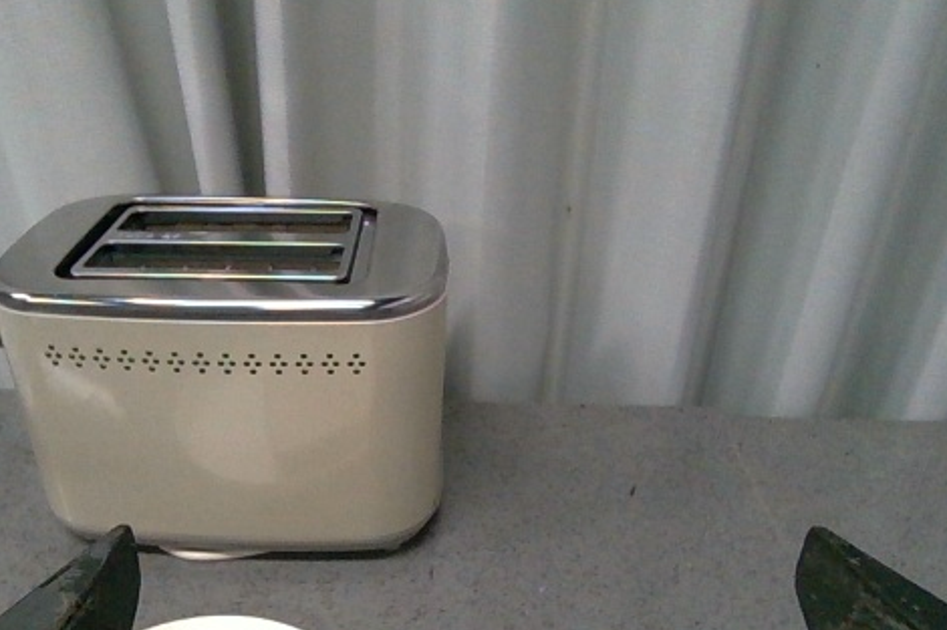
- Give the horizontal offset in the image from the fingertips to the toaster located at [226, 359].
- left: 9.1 centimeters
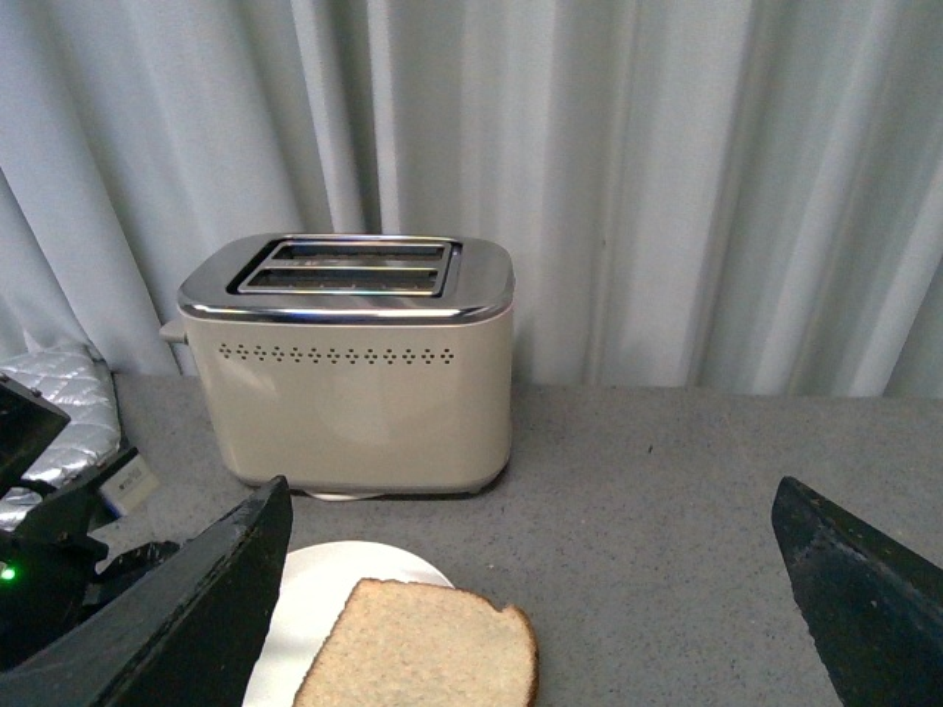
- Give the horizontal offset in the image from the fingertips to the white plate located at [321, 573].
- left: 11.8 centimeters
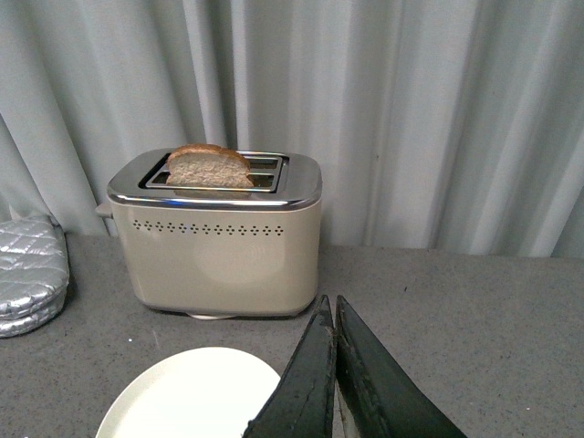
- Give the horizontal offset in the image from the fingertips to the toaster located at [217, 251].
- left: 9.5 centimeters
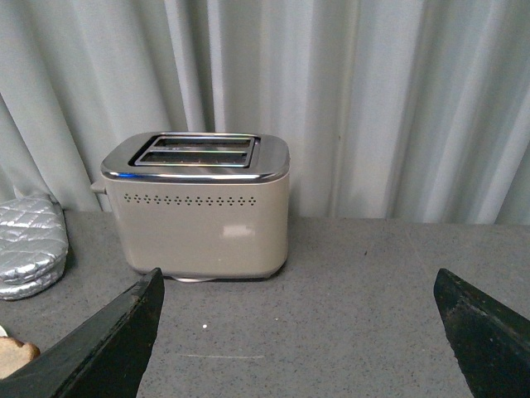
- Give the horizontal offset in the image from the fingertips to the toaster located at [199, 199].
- left: 9.1 centimeters
